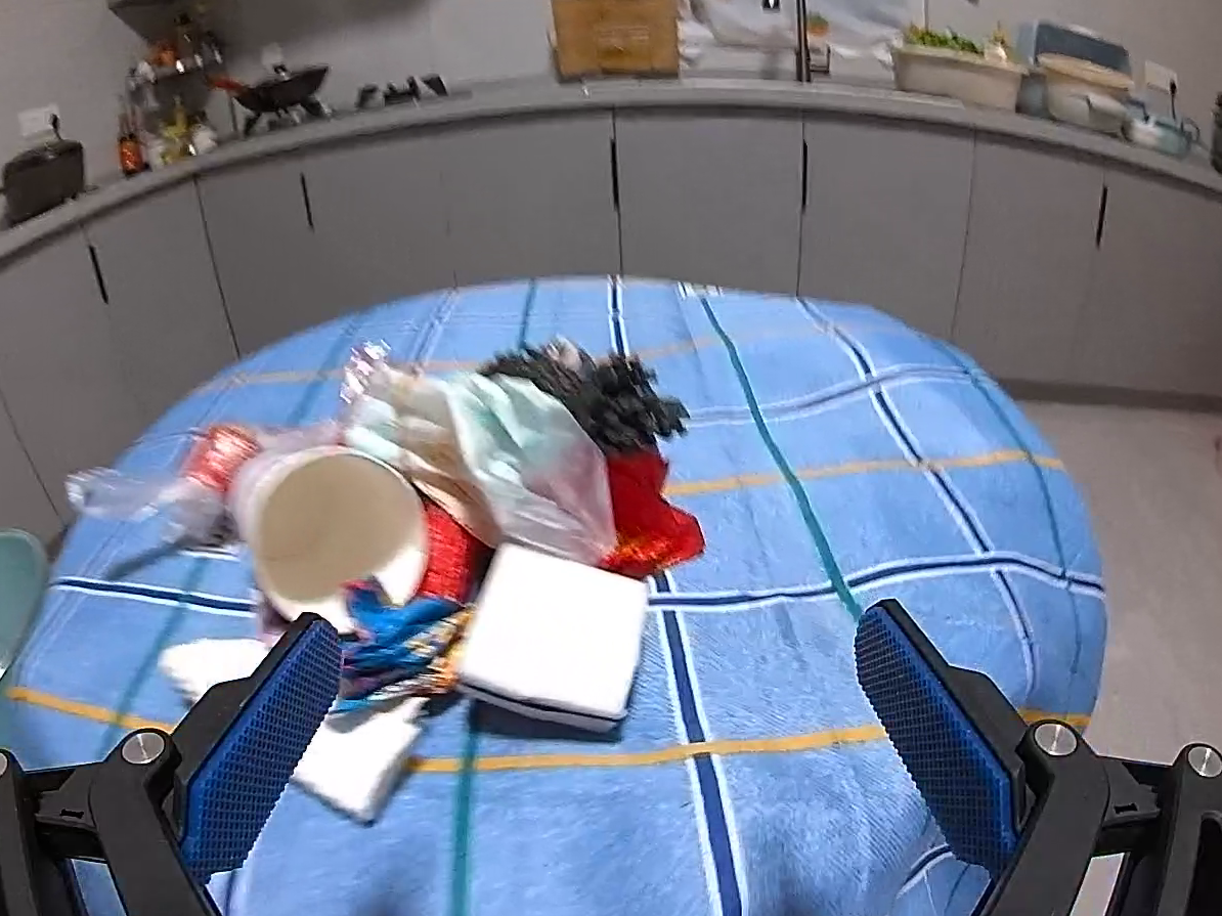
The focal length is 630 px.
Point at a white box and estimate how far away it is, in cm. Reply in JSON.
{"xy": [554, 638], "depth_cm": 20.3}
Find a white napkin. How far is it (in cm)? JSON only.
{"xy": [354, 760], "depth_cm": 17.8}
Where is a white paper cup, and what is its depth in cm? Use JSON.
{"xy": [329, 530], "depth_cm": 21.7}
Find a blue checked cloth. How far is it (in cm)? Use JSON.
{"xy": [907, 479], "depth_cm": 30.4}
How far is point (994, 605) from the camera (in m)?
0.226
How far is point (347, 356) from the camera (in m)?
0.487
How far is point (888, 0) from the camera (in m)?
1.466
